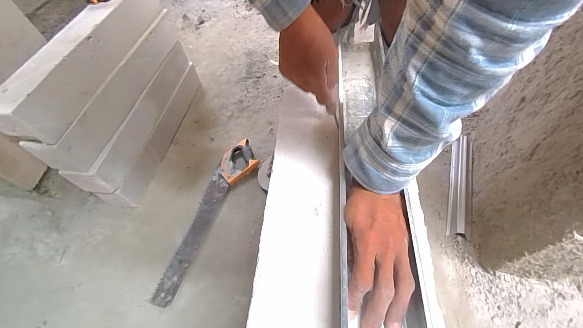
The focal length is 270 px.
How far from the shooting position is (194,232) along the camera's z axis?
2.497 ft

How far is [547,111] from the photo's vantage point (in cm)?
53.2

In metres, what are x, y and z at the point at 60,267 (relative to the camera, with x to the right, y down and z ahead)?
(-0.628, 0.281, 0.724)

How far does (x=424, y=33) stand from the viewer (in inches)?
6.66

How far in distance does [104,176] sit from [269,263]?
23.68 inches

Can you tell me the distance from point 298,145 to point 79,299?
0.70 meters

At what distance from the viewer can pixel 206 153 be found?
3.074 ft

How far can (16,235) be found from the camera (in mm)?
783

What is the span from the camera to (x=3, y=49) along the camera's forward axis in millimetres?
613

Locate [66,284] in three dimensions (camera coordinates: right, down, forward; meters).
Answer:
(-0.583, 0.312, 0.691)

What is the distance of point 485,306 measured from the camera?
0.60 m

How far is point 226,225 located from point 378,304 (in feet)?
1.89

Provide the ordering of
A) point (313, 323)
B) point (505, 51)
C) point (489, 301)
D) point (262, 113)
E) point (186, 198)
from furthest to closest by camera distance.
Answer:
point (262, 113)
point (186, 198)
point (489, 301)
point (313, 323)
point (505, 51)

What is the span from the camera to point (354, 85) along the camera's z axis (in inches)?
18.53

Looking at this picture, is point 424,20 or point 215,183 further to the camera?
point 215,183

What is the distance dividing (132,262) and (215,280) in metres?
0.24

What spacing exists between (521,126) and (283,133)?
56.4cm

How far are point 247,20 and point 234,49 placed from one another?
0.832 feet

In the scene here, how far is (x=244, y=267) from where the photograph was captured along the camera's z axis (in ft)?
2.31

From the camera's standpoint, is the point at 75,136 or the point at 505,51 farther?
the point at 75,136

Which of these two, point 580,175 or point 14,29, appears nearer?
point 580,175

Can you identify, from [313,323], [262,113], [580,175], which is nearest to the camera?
[313,323]

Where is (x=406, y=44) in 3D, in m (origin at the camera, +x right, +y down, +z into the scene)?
(0.078, -0.081, 0.181)
